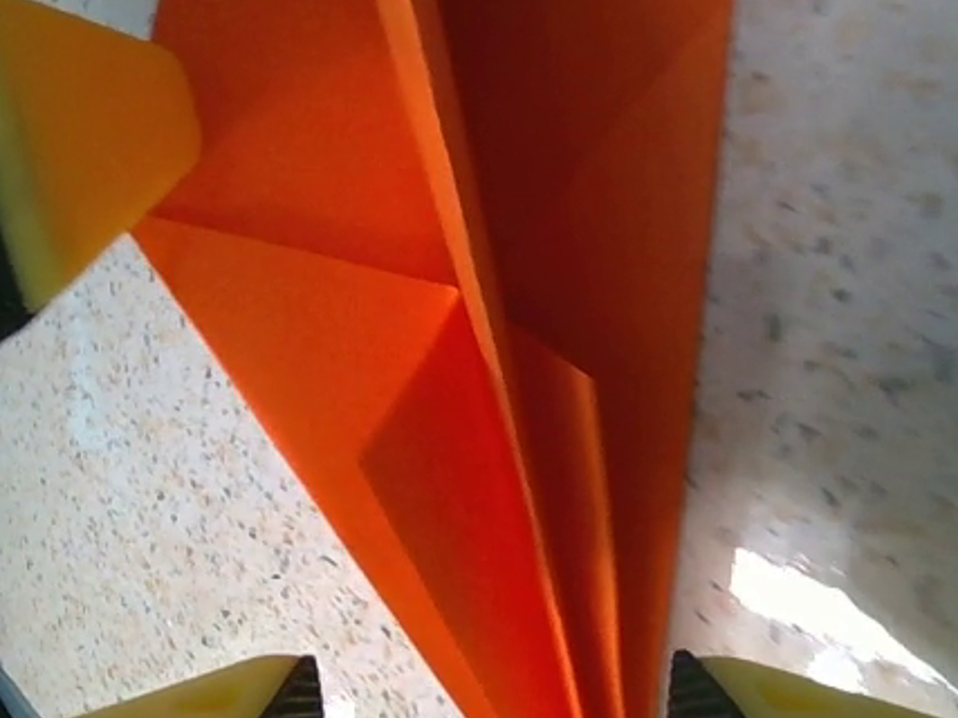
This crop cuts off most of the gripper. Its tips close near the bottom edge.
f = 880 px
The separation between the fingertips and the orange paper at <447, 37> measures 8.4 centimetres.
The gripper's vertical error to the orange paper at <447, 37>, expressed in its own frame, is 6.0 centimetres up.
